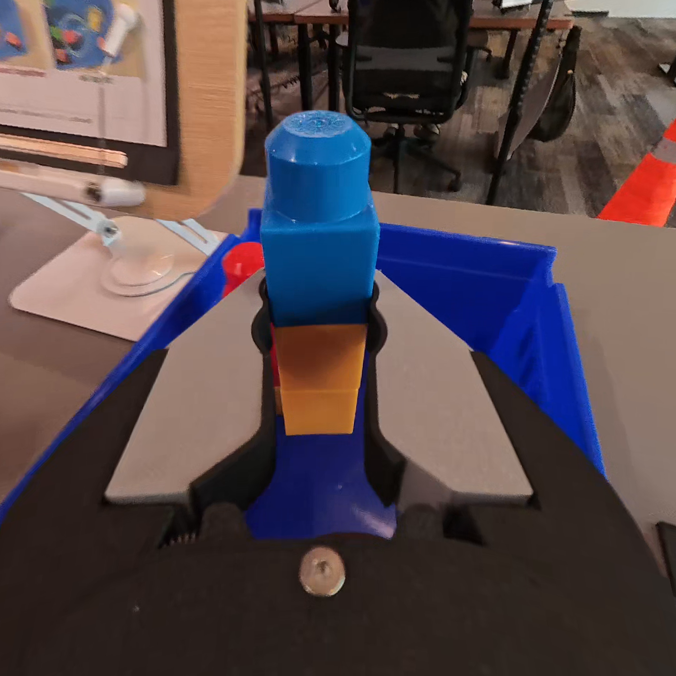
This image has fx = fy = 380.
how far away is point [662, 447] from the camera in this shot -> 26.8 centimetres.
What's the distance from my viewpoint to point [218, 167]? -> 19.6 centimetres.
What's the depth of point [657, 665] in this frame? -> 5.0 centimetres.
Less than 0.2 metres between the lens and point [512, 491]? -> Yes.
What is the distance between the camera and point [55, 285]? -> 37.2 centimetres.
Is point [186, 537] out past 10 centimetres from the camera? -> No.
